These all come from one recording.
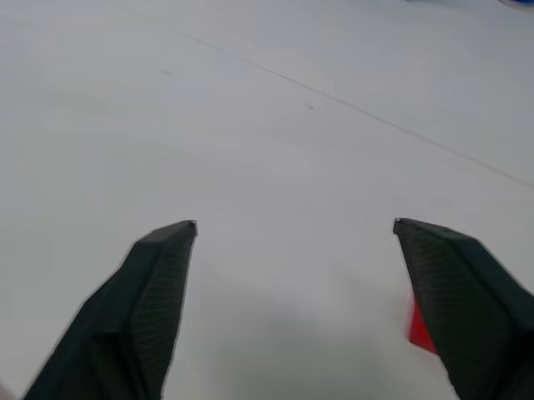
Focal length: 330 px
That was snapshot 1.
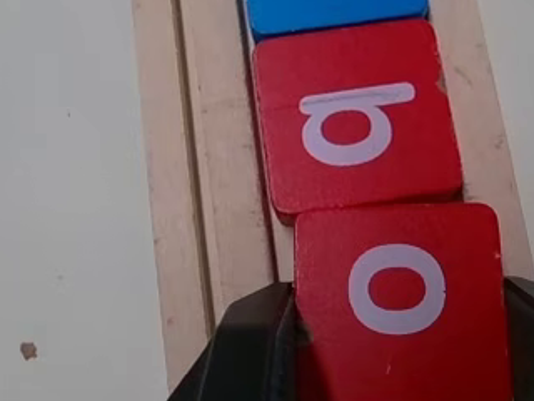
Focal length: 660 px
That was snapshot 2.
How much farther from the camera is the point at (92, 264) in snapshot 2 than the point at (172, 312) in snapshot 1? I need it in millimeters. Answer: 53 mm
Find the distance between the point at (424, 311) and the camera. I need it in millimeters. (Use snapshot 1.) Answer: 85 mm
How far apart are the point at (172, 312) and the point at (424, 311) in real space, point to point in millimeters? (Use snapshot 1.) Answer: 64 mm
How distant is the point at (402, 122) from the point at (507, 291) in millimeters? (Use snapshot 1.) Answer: 227 mm
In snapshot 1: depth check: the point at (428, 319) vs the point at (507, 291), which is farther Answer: the point at (428, 319)
